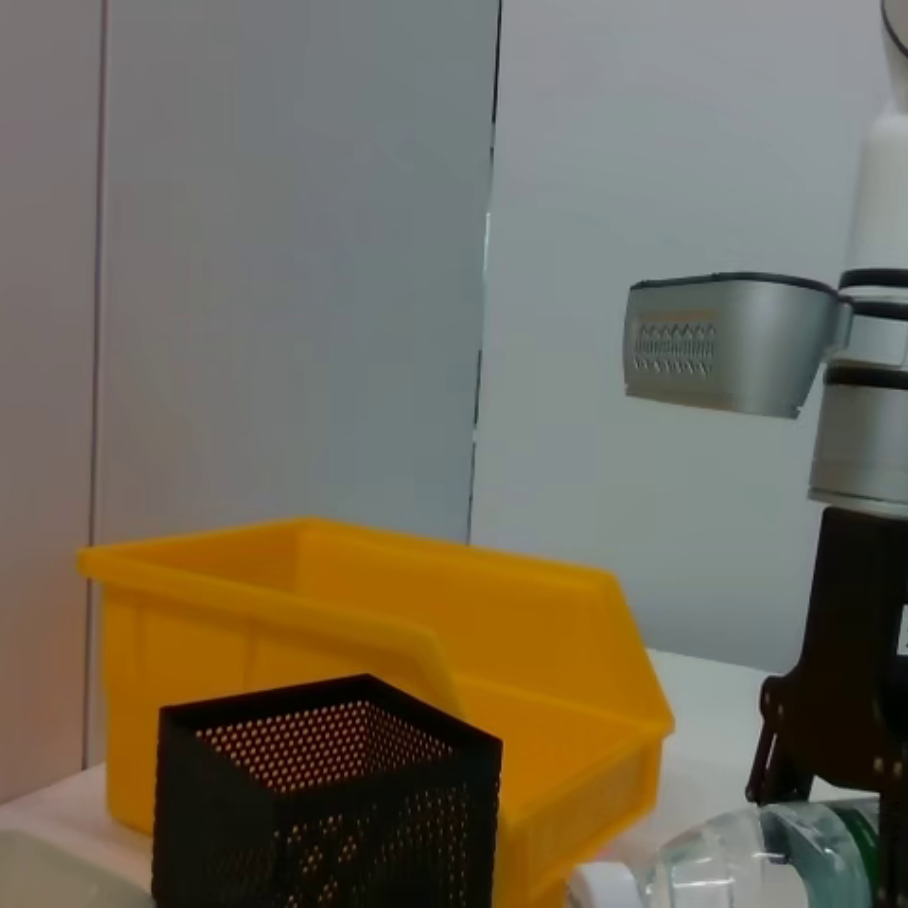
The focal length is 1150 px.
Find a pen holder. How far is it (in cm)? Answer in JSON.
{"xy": [330, 797], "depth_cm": 28.3}
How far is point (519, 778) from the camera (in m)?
0.511
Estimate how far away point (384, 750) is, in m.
0.360
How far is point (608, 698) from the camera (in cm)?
49.9
